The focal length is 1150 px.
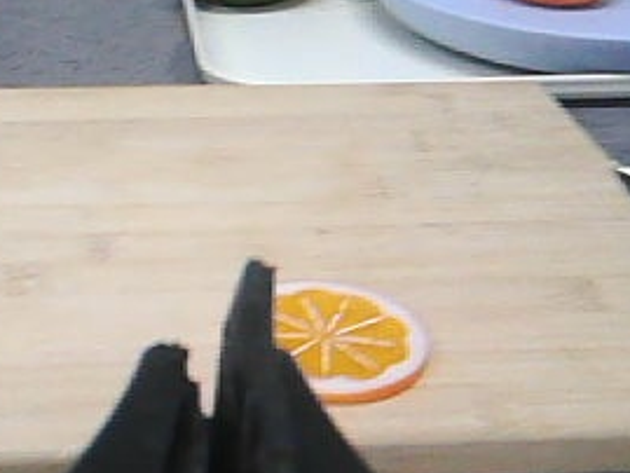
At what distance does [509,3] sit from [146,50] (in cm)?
21.1

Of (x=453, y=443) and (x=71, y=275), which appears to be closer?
(x=453, y=443)

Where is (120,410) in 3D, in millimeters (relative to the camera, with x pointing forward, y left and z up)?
(106, 18, -16)

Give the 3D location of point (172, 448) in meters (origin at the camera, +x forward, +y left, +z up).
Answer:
(0.101, 0.012, -0.018)

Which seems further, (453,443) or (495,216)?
(495,216)

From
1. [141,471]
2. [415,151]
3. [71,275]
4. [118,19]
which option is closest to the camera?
[141,471]

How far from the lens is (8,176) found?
41.5 cm

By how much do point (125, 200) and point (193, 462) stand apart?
29.9cm

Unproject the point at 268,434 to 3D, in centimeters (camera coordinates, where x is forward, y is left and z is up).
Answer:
(9.9, 0.4, -1.7)

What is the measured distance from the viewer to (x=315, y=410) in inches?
4.12

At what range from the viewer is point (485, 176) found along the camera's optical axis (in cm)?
43.8

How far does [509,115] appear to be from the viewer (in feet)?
1.609

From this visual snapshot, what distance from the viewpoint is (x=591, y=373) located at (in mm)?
334

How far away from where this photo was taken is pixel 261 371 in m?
0.110

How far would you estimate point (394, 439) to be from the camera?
1.002 ft

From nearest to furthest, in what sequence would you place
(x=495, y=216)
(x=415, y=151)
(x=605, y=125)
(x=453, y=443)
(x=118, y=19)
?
1. (x=453, y=443)
2. (x=495, y=216)
3. (x=415, y=151)
4. (x=605, y=125)
5. (x=118, y=19)

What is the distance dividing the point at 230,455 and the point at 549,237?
302 mm

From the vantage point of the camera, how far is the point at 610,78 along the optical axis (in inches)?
21.28

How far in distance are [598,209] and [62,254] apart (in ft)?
0.627

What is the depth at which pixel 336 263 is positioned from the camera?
37.8 centimetres

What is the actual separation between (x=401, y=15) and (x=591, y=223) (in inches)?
8.43

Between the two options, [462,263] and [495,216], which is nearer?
[462,263]

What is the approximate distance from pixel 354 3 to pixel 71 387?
40.1 centimetres
